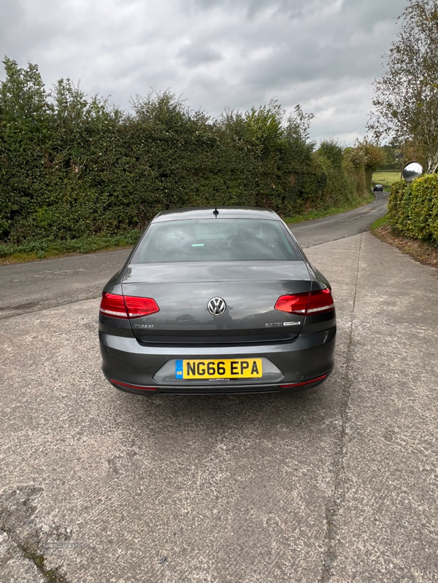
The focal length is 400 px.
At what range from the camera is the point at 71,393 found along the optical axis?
3330 millimetres

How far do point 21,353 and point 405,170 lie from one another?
39.5 ft

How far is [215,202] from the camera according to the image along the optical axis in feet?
51.5

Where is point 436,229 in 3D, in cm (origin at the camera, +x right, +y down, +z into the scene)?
(506, -145, 938)

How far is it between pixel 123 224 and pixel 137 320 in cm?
1053

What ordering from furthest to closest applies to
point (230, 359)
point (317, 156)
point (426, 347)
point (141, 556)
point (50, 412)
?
point (317, 156), point (426, 347), point (50, 412), point (230, 359), point (141, 556)

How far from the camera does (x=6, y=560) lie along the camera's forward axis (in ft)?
5.85

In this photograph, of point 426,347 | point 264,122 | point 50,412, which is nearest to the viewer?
point 50,412

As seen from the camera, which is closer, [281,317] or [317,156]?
[281,317]

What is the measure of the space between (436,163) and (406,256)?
340 inches

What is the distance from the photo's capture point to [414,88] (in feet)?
54.3

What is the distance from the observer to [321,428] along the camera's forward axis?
282cm

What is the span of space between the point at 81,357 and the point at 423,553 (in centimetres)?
327

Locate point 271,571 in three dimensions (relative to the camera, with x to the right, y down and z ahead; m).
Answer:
(0.23, 1.20, 1.72)

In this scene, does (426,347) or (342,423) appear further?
(426,347)

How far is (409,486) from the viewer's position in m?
2.23

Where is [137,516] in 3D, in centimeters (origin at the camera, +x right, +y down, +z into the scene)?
(-41, 114, 204)

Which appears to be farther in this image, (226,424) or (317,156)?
(317,156)

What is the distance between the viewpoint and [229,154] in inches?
649

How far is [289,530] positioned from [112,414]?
1.59 m

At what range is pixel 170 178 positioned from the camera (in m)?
13.5

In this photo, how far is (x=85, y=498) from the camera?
216 centimetres

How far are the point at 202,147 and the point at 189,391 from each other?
1375 cm
